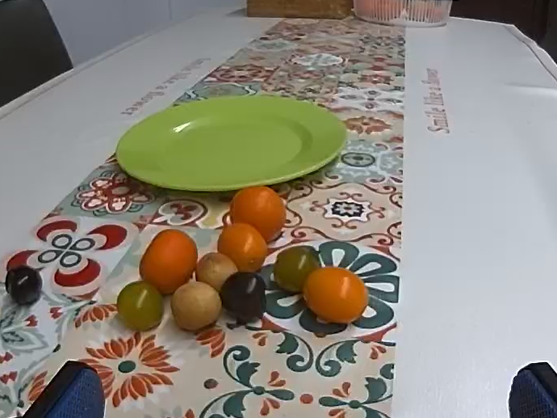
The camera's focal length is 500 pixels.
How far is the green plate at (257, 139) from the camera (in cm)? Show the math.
True size ≈ 21.8 cm
Opposite edges: (116, 151), (344, 136)
Apparent size = √((344 - 116)² + (151 - 136)²) = 228 px
Distance = focal length · true size / apparent size = 500 · 21.8 / 228 = 47.8 cm
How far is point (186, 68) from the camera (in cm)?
77.0
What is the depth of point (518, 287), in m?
0.31
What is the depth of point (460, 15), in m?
2.37
